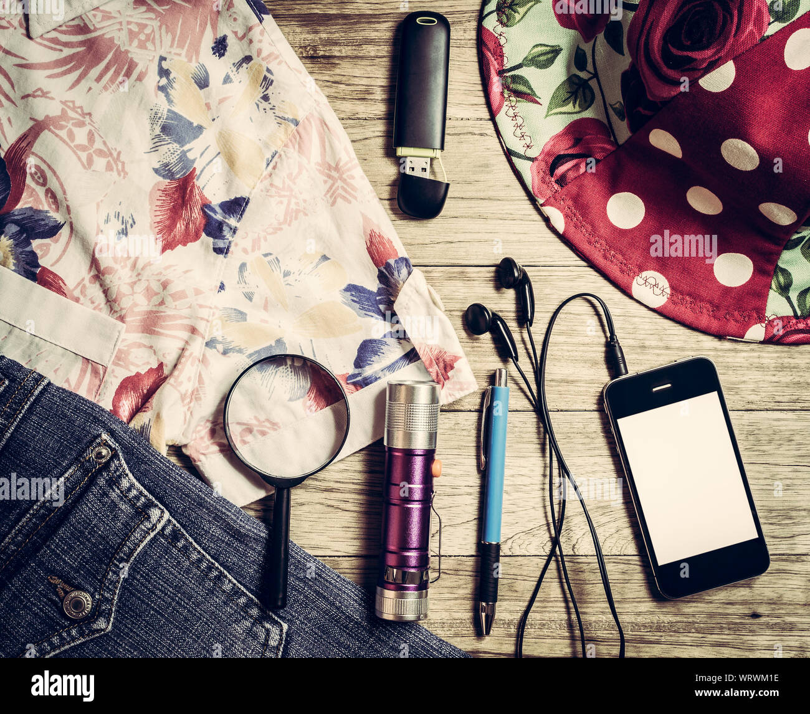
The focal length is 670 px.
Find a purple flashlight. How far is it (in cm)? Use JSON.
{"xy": [407, 499], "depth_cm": 32.7}
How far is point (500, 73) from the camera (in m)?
0.36
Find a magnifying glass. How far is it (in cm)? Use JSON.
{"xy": [286, 436], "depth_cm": 34.2}
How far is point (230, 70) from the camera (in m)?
0.34
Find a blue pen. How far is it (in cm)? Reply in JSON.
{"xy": [493, 495], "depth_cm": 34.5}
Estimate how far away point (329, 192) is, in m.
0.35
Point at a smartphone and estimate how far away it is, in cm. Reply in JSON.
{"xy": [685, 476], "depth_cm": 35.1}
